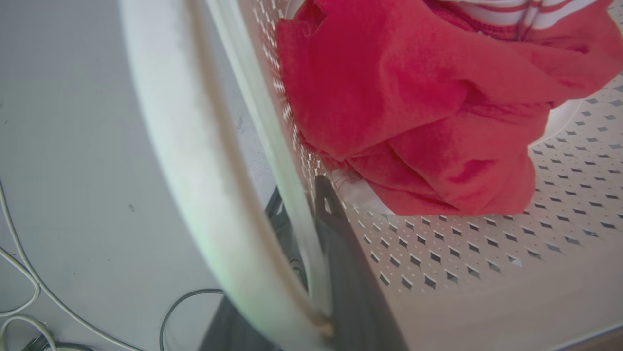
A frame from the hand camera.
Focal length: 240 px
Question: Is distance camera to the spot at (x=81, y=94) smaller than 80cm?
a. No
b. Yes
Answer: b.

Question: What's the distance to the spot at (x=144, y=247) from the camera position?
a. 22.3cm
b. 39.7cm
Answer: b.

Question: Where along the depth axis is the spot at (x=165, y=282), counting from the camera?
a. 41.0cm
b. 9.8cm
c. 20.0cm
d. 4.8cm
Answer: a.

